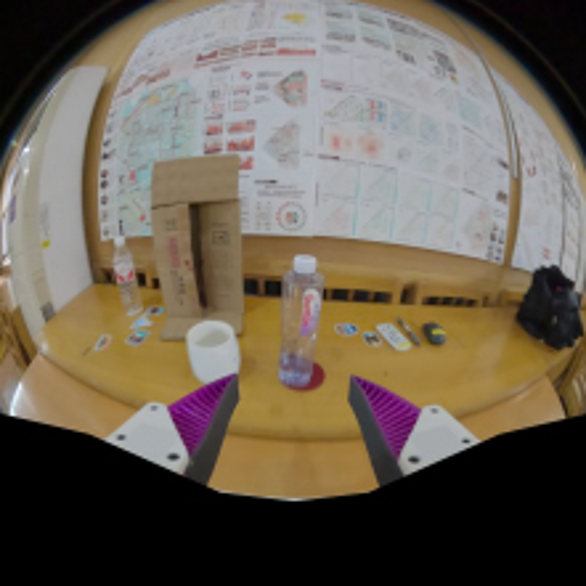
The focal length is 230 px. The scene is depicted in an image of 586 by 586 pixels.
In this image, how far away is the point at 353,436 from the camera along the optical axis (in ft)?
1.09

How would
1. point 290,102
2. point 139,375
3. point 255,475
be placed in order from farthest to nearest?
point 290,102 > point 139,375 > point 255,475

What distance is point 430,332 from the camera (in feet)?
1.72

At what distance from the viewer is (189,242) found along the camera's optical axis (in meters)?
0.48

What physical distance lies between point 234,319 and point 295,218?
330 mm

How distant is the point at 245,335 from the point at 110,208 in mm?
738

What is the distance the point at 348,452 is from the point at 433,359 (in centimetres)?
30.7

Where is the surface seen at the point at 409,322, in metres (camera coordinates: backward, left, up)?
(-0.621, -0.344, -0.087)

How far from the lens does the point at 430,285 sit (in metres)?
0.72

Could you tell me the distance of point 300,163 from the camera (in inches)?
22.84

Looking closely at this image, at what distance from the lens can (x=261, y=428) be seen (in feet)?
1.06

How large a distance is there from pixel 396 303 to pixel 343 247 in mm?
260

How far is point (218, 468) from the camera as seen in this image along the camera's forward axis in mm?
277

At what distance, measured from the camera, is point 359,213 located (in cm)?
63.5

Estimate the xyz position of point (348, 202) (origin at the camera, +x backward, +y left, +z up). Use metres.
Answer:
(-0.623, -0.161, 0.261)

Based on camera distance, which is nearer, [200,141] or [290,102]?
[290,102]

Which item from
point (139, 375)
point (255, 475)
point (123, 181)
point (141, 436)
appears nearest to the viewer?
point (141, 436)

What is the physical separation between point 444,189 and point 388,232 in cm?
26.0

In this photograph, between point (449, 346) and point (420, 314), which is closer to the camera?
point (449, 346)

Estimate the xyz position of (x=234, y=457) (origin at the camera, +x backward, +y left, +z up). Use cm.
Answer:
(-30.1, 9.7, -27.1)

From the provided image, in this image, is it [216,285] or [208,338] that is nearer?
[208,338]

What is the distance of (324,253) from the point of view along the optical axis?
707 millimetres

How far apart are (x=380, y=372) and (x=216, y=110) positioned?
83.8 cm
